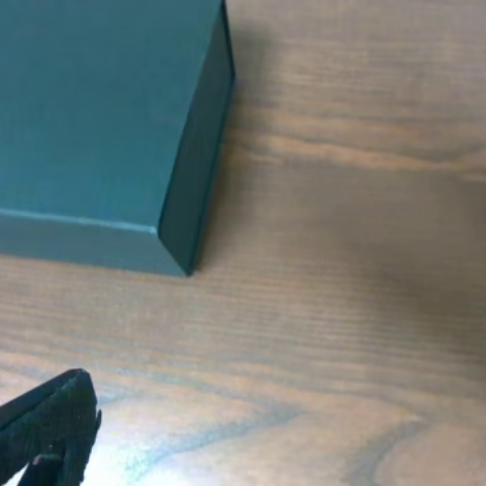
The move that takes the tool tip to the box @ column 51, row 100, in its own frame, is 14.3 cm to the left, 4.1 cm up and 18.5 cm forward.
